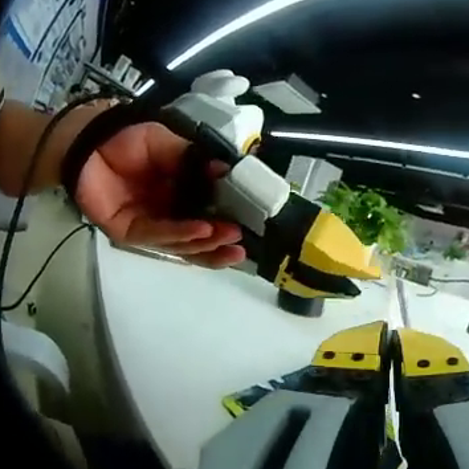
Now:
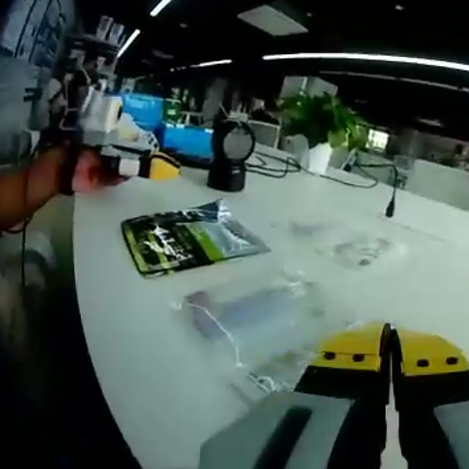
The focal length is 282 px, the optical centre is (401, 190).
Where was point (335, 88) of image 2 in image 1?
[340, 171]
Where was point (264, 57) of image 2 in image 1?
[273, 134]
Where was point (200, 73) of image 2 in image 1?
hidden
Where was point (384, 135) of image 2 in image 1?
hidden
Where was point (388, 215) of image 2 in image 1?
out of view
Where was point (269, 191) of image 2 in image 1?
[345, 311]
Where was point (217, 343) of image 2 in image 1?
out of view
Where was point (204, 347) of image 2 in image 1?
out of view
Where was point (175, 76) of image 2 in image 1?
hidden
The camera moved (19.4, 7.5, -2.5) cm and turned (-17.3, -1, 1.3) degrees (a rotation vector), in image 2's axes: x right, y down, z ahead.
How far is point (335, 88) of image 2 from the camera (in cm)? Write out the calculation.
In image 1: (340, 171)
Lens distortion: too large to triangulate
Estimated depth ≈ 517.0 cm
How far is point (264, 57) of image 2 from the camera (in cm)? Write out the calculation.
In image 1: (273, 134)
Lens distortion: too large to triangulate
Estimated depth ≈ 454.1 cm
